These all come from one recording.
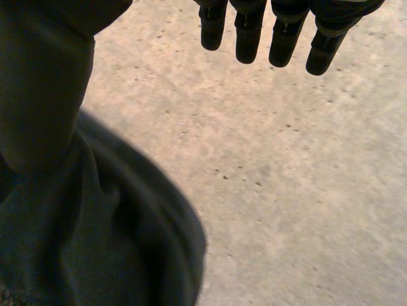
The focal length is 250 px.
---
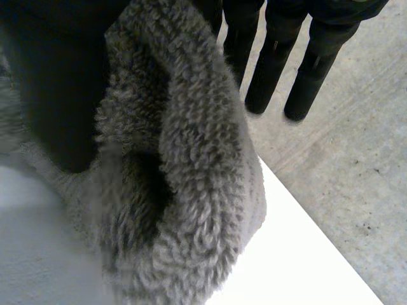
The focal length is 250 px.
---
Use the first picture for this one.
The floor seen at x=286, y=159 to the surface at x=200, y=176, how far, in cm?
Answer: I get 19.1 centimetres.
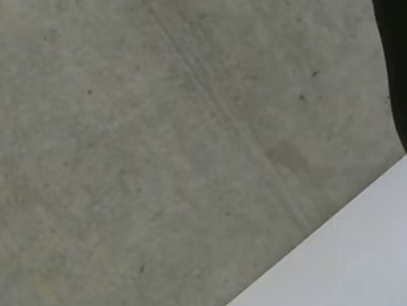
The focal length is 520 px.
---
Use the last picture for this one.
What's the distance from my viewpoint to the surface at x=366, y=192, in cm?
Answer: Depth: 72.5 centimetres.
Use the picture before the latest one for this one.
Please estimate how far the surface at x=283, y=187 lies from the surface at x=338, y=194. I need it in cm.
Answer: That's roughly 11.6 centimetres.
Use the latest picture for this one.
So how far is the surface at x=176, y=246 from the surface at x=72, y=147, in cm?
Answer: About 18.0 centimetres, straight-line.
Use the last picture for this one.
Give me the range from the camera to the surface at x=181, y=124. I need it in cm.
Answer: That's 67.4 centimetres.
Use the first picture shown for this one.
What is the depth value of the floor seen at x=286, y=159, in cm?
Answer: I'd estimate 55.0 centimetres.
